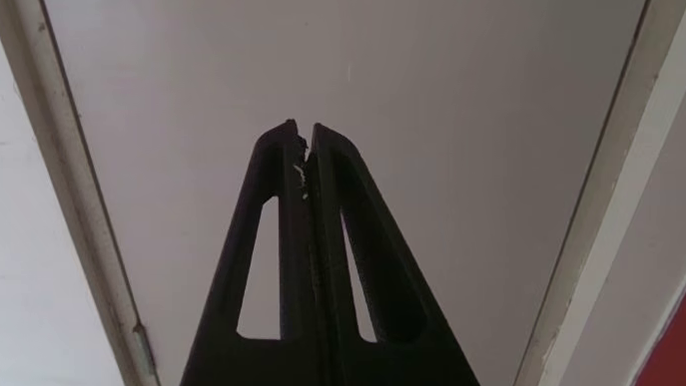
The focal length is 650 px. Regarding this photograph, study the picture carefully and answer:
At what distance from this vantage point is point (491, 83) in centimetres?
61.5

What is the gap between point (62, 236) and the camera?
66.0 cm

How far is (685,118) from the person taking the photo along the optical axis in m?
0.61

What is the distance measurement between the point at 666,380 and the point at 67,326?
0.71 meters

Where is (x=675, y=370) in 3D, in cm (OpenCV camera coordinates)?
(36.9, 19.9, 78.8)

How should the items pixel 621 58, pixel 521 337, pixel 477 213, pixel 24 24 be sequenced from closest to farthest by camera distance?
pixel 24 24 < pixel 621 58 < pixel 477 213 < pixel 521 337

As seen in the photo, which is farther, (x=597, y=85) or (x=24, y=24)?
(x=597, y=85)

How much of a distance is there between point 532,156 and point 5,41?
511mm

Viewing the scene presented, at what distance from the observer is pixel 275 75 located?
58.6 centimetres

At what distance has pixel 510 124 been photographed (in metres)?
0.65

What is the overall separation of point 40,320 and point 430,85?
1.767ft

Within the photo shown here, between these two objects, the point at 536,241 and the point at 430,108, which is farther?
the point at 536,241

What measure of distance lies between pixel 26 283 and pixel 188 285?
0.622 ft

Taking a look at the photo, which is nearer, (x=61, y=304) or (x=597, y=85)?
(x=597, y=85)

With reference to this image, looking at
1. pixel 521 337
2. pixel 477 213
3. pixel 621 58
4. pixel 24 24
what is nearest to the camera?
pixel 24 24

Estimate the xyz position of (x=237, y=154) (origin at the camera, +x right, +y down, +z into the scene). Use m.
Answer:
(-0.108, -0.040, 0.643)

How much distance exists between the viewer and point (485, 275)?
793mm

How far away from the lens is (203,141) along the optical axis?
0.63 m

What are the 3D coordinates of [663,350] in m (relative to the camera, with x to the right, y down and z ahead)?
(0.365, 0.181, 0.808)

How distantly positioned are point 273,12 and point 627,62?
322 mm

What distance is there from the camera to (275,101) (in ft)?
1.98

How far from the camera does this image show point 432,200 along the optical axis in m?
0.71

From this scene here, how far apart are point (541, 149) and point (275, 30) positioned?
0.29 metres
